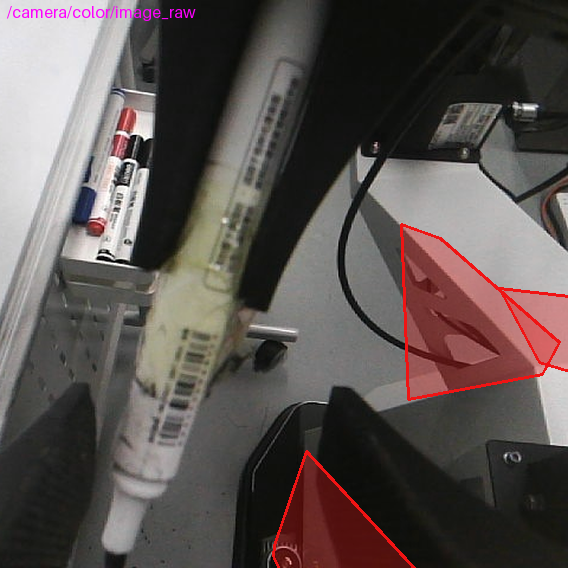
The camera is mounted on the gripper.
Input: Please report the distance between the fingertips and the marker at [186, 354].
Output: Approx. 0.9 inches
